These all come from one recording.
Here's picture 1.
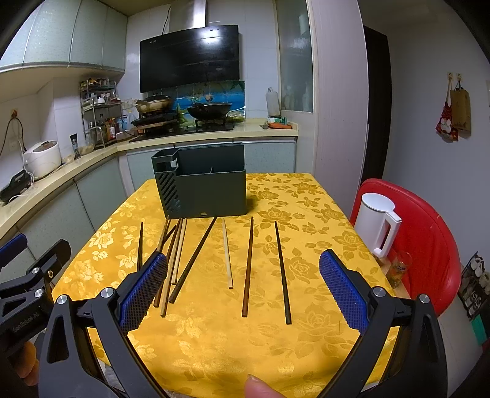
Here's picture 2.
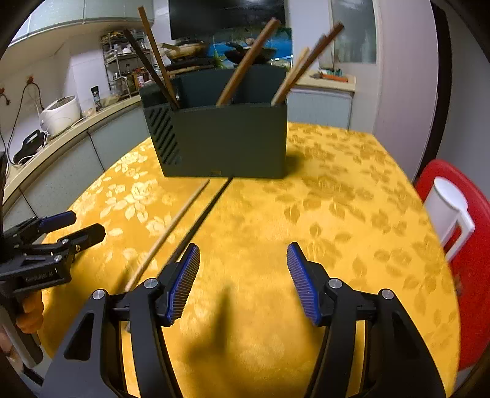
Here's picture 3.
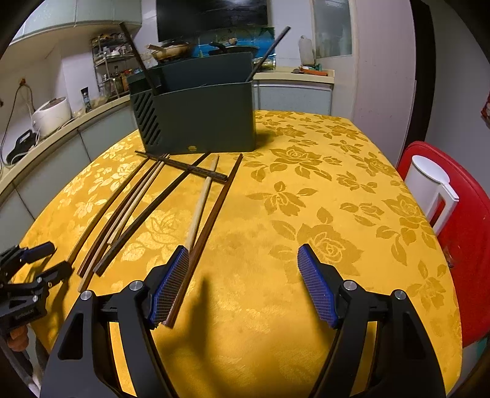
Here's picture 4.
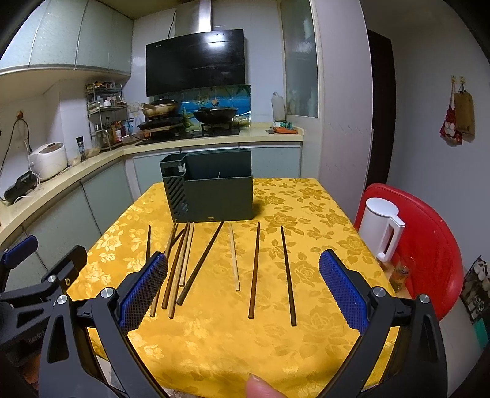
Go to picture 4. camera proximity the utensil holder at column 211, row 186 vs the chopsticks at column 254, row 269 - the chopsticks
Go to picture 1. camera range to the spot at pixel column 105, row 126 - 112.8 centimeters
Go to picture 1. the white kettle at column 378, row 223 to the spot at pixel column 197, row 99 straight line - 155.4 centimeters
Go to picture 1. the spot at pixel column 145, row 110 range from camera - 110.2 centimeters
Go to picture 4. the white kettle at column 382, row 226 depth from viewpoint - 49.4 centimeters
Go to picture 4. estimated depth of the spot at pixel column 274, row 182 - 68.0 centimeters
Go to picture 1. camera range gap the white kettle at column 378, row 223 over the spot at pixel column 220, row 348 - 32.2 centimeters
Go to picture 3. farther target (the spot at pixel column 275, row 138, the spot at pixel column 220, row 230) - the spot at pixel column 275, row 138
